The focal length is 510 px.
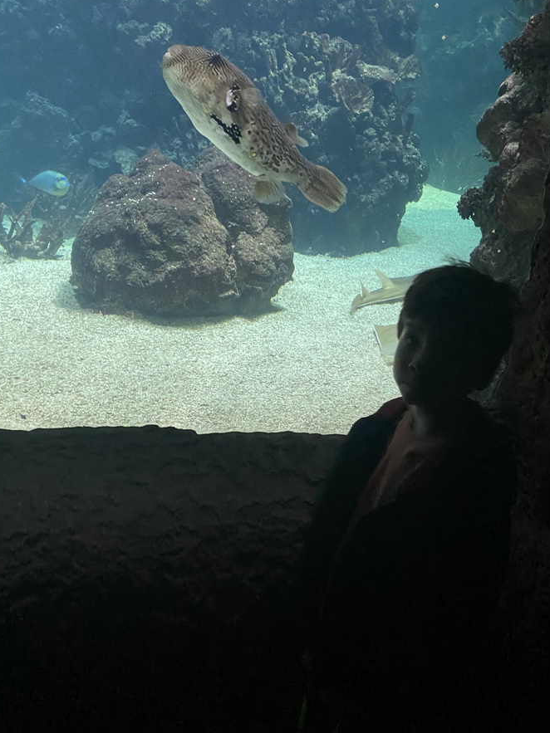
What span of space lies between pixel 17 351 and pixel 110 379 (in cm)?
126

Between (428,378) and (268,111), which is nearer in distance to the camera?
(428,378)

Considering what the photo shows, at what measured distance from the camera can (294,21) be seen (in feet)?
44.7

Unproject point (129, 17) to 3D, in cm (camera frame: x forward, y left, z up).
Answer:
(1409, 408, 979)

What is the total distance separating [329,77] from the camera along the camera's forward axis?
1247cm

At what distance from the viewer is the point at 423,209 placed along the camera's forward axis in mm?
15512

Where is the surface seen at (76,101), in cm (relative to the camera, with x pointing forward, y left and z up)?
(1510, 594, 794)

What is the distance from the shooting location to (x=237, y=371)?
5.41 meters

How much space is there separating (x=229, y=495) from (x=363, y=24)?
1522cm

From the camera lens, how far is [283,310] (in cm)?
781

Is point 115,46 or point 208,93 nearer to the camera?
point 208,93

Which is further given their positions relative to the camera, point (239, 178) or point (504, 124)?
point (239, 178)

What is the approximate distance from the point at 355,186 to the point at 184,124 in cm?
497

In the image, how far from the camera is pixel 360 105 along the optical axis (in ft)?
40.0

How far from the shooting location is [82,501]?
177cm

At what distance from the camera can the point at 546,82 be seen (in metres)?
3.38

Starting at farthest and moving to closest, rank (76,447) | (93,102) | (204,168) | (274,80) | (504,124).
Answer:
(93,102) > (274,80) > (204,168) > (504,124) > (76,447)

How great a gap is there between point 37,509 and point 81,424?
99.7 inches

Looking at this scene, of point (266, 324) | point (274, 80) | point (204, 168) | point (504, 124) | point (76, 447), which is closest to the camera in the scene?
point (76, 447)

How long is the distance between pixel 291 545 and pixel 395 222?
11876 millimetres

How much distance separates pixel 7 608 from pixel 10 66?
18.1m

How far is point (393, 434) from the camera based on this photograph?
5.29 ft

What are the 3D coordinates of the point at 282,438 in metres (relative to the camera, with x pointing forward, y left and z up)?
(2.07, -0.03, -0.29)
